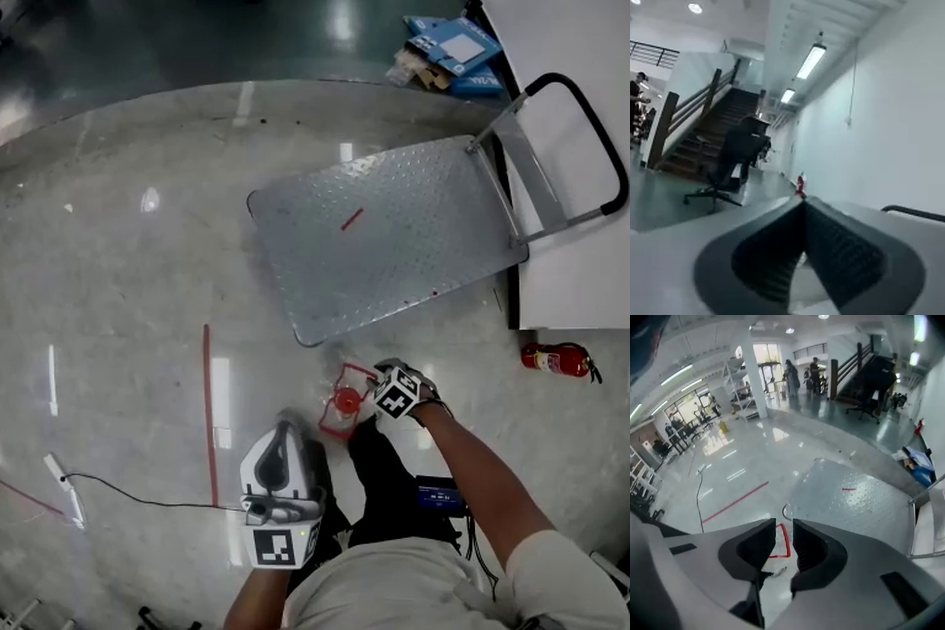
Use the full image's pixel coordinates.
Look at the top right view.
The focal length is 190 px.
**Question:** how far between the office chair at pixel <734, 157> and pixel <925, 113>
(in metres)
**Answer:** 1.709 metres

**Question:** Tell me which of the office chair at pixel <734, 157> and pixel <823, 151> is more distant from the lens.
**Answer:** Pixel <823, 151>

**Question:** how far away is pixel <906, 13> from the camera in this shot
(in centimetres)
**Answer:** 123.9 centimetres

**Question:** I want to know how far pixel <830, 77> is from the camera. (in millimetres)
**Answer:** 3289 millimetres

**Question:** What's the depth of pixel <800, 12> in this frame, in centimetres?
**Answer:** 197.7 centimetres

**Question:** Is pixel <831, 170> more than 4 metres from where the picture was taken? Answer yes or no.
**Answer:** No

